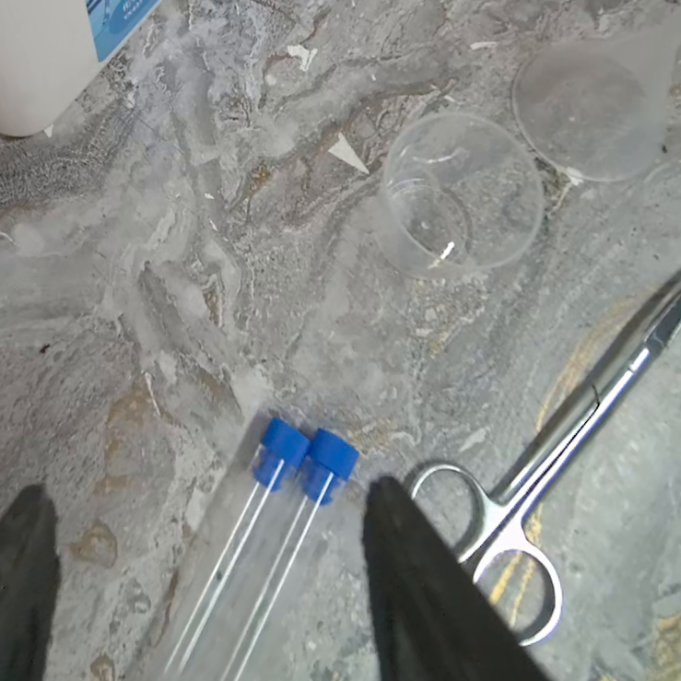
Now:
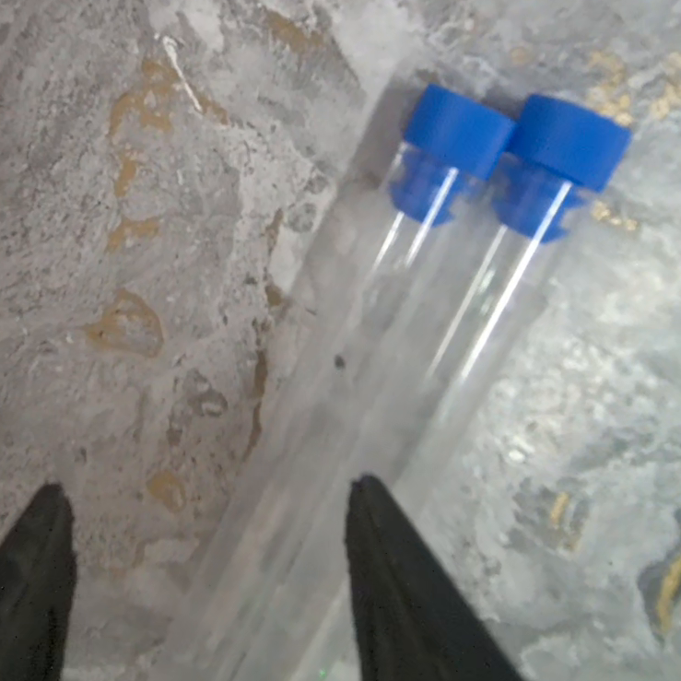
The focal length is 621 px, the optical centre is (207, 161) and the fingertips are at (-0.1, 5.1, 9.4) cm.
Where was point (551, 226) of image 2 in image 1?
[325, 496]
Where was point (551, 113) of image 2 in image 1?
[327, 439]
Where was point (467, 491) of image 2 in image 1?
[285, 670]
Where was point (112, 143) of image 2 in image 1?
[108, 427]
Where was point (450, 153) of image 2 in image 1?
[281, 451]
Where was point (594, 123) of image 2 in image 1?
[346, 446]
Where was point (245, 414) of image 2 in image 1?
[161, 611]
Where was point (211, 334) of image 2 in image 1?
[147, 554]
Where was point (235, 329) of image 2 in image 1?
[162, 551]
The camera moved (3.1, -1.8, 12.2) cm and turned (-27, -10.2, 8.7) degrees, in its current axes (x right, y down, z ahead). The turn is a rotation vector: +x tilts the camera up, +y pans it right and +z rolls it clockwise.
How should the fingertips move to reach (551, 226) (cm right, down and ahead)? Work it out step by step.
Match in image 1: (325, 496)
Lens distortion: small
With the camera's turn undone = (325, 496) rotated by (27, 10.2, -8.7) degrees = (450, 156)
Parallax in x = 450 - 551 = -101 px
Pixels from centre = 450 - 207 = 243 px
Depth = (focal length * move right - pixels from centre * move ahead) / parallax = (621 * 3.1 - 243 * 12.2) / (-101) = (1925.1 - 2964.6) / (-101) = -1039.5 / (-101) = 10.3 cm
Right of the camera = (x - centre x) * depth / focal length = (551 - 207) * 10.3 / 621 = 5.7 cm
Down from the camera = (y - centre y) * depth / focal length = (226 - 161) * 10.3 / 621 = 1.1 cm
Offset = (right, down, depth) - fingertips = (5.7, 1.1, 10.3) - (-0.1, 5.1, 9.4) = (5.8, -4.0, 0.9) cm
Would the fingertips close on that exact spot? no
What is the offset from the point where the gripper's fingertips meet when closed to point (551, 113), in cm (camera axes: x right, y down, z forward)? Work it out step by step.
Match in image 1: (327, 439)
Lens distortion: small
With the camera's turn undone = (327, 439) rotated by (27, 10.2, -8.7) degrees = (451, 107)
Parallax in x = 451 - 551 = -100 px
Pixels from centre = 451 - 207 = 244 px
Depth = (focal length * move right - pixels from centre * move ahead) / parallax = (621 * 3.1 - 244 * 12.2) / (-100) = (1925.1 - 2976.8) / (-100) = -1051.7 / (-100) = 10.5 cm
Right of the camera = (x - centre x) * depth / focal length = (551 - 207) * 10.5 / 621 = 5.8 cm
Down from the camera = (y - centre y) * depth / focal length = (113 - 161) * 10.5 / 621 = -0.8 cm
Offset = (right, down, depth) - fingertips = (5.8, -0.8, 10.5) - (-0.1, 5.1, 9.4) = (5.9, -5.9, 1.1) cm
Would the fingertips close on that exact spot? no
